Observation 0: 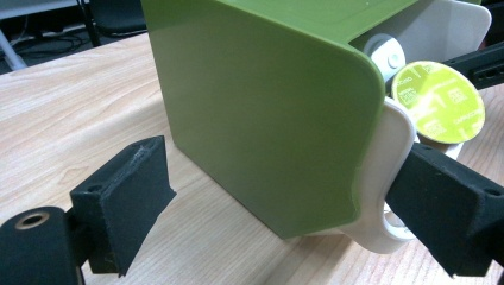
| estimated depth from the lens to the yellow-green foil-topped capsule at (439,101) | 0.143 m |
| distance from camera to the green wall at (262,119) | 0.117 m |
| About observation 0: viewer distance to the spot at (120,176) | 0.069 m |
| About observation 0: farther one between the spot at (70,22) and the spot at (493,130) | the spot at (70,22) |
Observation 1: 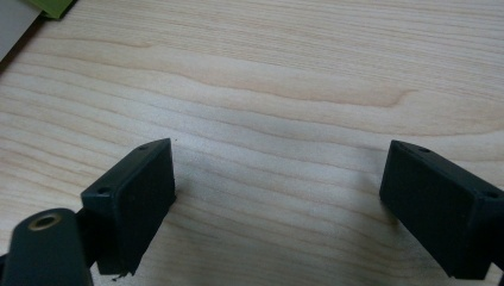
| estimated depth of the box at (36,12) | 0.139 m |
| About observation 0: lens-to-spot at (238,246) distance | 0.162 m |
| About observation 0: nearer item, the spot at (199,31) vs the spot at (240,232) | the spot at (199,31) |
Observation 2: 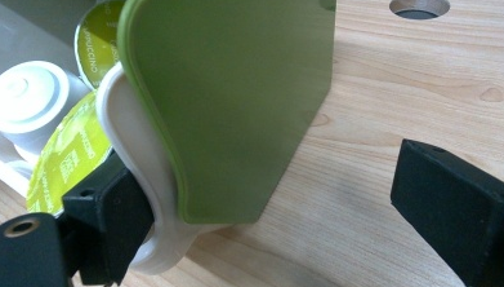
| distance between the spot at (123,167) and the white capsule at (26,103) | 0.115 m |
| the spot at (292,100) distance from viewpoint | 0.146 m |
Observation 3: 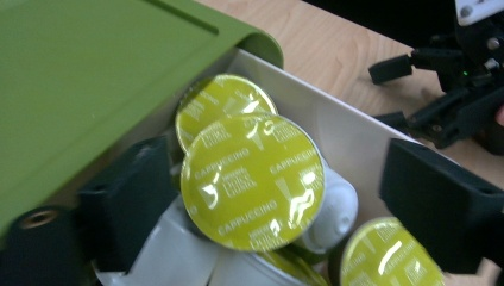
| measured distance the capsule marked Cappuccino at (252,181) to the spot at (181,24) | 0.087 m |
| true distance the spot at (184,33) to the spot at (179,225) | 0.088 m |
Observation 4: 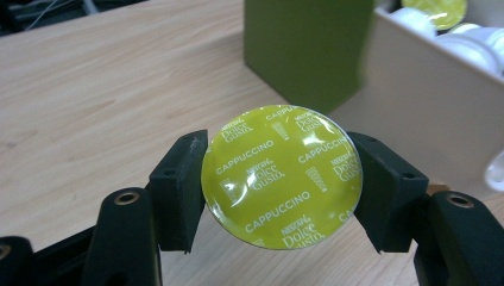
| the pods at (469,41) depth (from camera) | 0.178 m |
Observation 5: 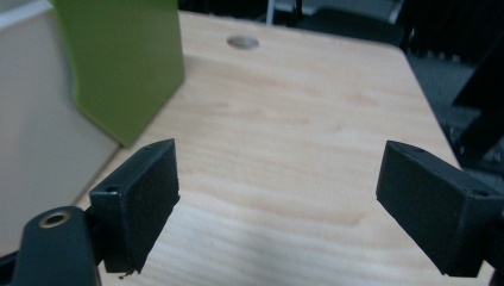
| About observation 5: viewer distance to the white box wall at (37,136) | 0.137 m |
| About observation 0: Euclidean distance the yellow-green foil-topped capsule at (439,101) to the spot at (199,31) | 0.135 m |
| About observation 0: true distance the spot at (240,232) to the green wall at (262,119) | 0.087 m |
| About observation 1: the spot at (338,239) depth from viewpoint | 0.092 m |
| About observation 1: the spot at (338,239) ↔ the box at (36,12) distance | 0.187 m |
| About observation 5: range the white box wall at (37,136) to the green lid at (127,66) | 0.078 m |
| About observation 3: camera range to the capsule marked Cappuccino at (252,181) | 0.093 m |
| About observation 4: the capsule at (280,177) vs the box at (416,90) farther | the box |
